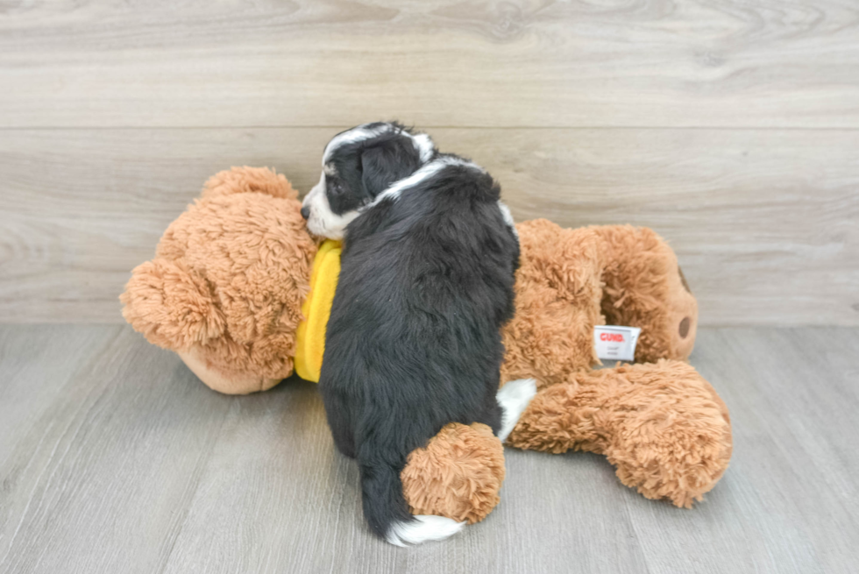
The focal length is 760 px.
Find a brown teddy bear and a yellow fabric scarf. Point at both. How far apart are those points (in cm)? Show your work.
Brown teddy bear: at (563, 290), depth ≈ 59.7 cm
Yellow fabric scarf: at (316, 311), depth ≈ 59.2 cm
Offset across the image ≈ 19.3 cm
Depth offset = 59.7 − 59.2 = 0.5 cm
Total distance = √(offset across the image² + depth offset²) = √(19.3² + 0.5²) = 19.3 cm
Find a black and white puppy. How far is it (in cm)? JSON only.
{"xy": [410, 308], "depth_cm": 49.7}
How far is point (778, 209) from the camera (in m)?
0.677
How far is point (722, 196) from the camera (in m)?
0.672
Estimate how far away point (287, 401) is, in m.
0.639
